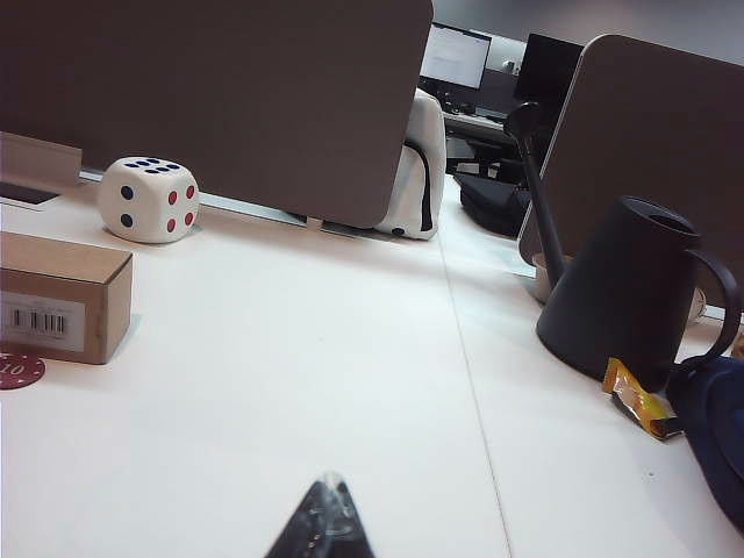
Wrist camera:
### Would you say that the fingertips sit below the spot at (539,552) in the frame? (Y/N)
N.

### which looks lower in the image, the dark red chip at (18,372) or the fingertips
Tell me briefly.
The fingertips are lower in the image.

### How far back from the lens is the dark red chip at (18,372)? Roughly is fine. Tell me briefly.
36 cm.

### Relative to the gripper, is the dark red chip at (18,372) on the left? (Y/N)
Y.

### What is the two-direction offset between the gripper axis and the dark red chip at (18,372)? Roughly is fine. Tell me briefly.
Move 24 cm to the left and 16 cm down.

